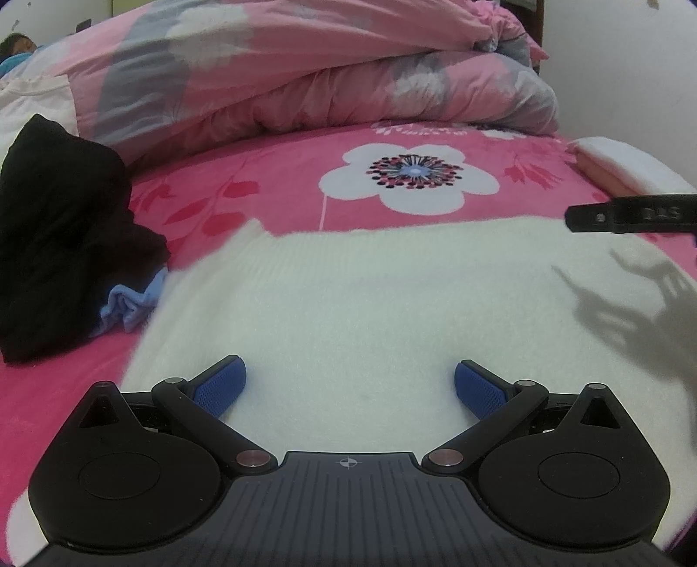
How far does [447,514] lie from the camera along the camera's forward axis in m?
0.045

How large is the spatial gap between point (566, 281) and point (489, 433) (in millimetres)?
205

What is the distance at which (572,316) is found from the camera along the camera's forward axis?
185 millimetres

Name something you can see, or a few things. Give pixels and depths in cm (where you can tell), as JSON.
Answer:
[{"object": "white garment", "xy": [349, 305]}, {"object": "small light blue garment", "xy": [126, 301], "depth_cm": 18.1}, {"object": "bed", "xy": [270, 192], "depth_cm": 37.3}]

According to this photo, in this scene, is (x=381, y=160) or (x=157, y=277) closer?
(x=157, y=277)

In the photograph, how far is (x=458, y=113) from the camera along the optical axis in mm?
614

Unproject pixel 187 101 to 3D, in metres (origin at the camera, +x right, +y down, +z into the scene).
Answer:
(-0.245, -0.279, 0.390)

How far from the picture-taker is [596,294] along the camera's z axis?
202 mm

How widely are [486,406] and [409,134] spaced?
1.835ft

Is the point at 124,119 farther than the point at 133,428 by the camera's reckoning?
Yes

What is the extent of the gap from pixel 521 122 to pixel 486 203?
0.523 m

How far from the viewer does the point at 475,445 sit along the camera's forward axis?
0.064 m

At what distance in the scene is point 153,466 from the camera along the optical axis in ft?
0.165

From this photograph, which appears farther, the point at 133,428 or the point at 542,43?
the point at 542,43

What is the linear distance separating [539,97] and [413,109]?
14.69 inches

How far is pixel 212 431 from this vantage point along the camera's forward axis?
68mm

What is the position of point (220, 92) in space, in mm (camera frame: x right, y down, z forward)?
(-201, -301, 411)

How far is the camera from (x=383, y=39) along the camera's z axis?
0.461 meters
